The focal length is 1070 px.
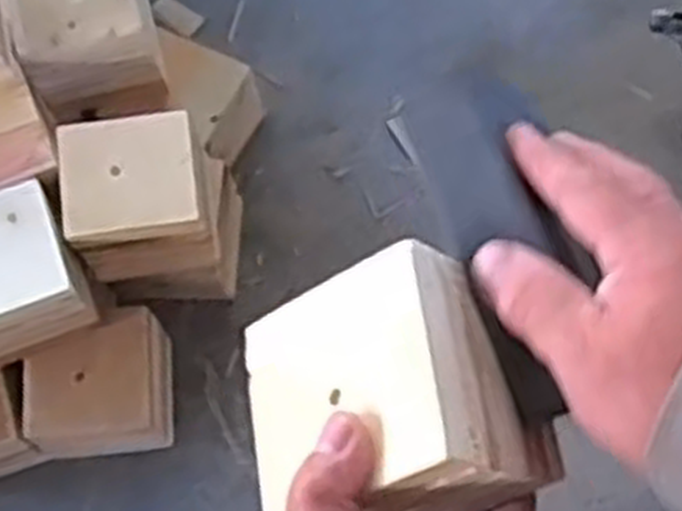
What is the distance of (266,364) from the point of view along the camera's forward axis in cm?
44.2

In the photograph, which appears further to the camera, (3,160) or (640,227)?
(3,160)

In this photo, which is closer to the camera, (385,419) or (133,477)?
(385,419)

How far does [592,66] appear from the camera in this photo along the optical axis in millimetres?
967

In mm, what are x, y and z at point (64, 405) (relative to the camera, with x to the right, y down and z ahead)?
(-203, 113, 822)

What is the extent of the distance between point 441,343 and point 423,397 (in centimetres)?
2.5

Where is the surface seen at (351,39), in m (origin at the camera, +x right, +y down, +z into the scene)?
(0.011, -0.192, 0.979)

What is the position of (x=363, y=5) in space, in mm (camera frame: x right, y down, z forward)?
(23, -225, 991)

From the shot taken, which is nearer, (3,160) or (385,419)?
(385,419)

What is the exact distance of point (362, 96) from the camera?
37.95 inches

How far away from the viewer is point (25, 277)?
76.8cm

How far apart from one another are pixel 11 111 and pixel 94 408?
226 millimetres

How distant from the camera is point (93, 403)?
0.821 meters

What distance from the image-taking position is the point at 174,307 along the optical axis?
0.923 m

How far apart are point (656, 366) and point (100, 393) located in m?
0.551

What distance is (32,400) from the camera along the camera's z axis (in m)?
0.825

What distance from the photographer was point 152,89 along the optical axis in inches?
35.30

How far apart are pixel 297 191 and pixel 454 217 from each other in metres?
0.511

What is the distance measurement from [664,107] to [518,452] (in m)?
0.599

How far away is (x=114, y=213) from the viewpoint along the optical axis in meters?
0.782

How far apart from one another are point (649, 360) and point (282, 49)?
70.3cm
